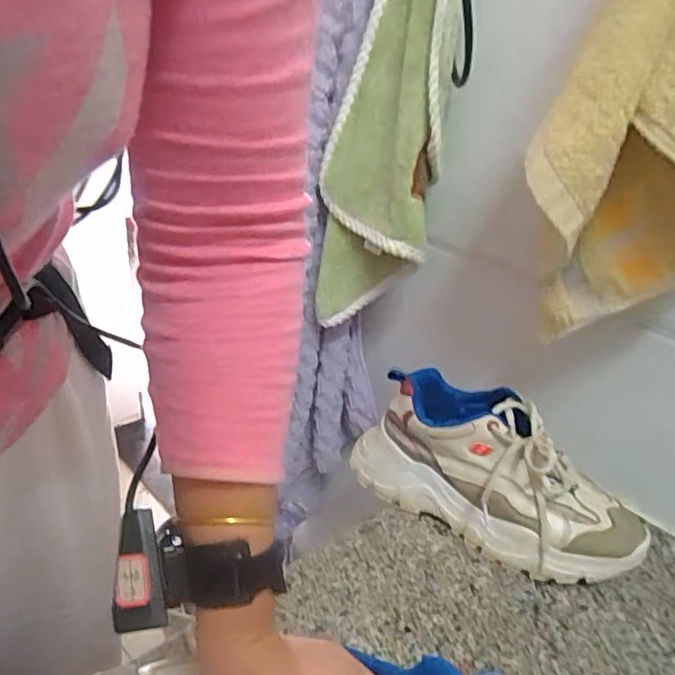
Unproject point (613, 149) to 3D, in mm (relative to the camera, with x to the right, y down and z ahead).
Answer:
(175, -113, 469)

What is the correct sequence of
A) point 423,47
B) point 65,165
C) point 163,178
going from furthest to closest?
point 423,47 → point 163,178 → point 65,165

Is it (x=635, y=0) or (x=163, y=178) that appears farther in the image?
(x=635, y=0)

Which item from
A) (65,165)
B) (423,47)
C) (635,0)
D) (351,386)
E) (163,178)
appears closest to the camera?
(65,165)

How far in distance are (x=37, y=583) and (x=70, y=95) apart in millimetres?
414

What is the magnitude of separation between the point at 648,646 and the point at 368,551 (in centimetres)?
22.9

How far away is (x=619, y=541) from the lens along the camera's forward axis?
0.511 metres

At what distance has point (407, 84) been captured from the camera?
2.023 feet

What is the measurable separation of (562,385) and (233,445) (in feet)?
1.591

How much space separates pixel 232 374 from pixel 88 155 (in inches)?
5.06

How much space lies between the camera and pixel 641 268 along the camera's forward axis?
1.696ft

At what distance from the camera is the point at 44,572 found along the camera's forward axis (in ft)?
1.453

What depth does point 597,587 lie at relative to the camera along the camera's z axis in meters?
0.523

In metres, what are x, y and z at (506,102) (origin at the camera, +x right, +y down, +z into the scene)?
(0.151, -0.211, 0.676)

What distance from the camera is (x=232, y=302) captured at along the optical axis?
0.310m

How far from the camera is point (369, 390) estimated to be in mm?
813

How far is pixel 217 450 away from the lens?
0.301m

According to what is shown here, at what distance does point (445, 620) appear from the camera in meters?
0.462

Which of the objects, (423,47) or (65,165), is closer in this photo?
(65,165)

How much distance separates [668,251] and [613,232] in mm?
41

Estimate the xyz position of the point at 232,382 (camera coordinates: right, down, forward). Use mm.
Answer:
(-58, 27, 307)

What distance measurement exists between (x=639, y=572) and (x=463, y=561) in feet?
0.511

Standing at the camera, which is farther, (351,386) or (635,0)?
(351,386)
